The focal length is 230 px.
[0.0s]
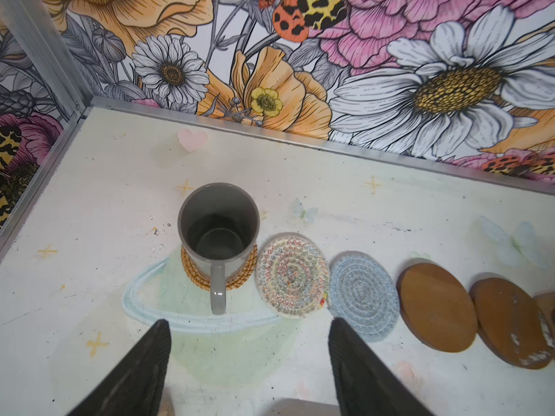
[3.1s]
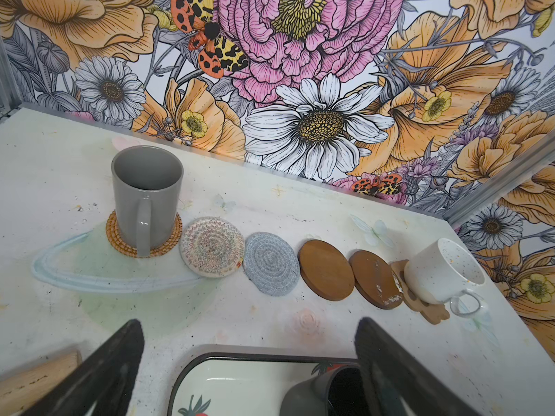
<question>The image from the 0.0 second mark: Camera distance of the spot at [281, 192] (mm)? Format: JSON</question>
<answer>{"result_mm": 396}</answer>
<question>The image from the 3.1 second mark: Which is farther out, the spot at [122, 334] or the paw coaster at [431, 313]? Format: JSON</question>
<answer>{"result": "paw coaster at [431, 313]"}</answer>
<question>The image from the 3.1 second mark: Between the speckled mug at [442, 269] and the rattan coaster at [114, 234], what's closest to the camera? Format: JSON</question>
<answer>{"result": "rattan coaster"}</answer>
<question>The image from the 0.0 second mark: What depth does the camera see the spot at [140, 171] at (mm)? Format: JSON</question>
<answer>{"result_mm": 355}</answer>
